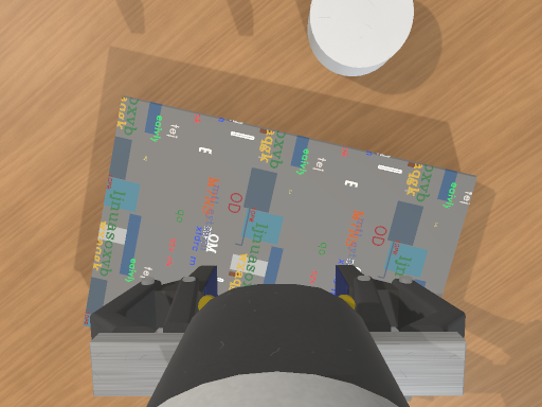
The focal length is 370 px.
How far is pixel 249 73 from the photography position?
0.222 meters

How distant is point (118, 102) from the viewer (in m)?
0.227

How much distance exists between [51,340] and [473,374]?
0.925 feet

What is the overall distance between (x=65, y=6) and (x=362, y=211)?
0.216 meters

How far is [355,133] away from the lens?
224mm

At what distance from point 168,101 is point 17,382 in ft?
0.716

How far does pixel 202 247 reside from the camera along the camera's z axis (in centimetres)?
21.7

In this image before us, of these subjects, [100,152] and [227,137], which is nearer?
[227,137]

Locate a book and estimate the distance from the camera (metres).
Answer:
[266, 208], 0.213 metres

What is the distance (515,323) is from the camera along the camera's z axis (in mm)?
235

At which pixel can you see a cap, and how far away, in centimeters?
(358, 33), 19.7 centimeters

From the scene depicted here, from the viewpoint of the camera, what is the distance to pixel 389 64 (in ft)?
0.717

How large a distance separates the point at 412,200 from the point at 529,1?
0.134 m

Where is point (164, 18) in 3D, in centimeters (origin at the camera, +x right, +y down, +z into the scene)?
(-6.4, -11.1, 22.0)

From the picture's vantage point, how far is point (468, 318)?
0.772 feet

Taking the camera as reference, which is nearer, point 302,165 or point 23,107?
point 302,165

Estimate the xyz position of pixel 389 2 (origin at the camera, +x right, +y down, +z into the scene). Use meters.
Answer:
(0.063, -0.106, 0.194)

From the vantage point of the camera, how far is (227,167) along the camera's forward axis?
21.1 cm
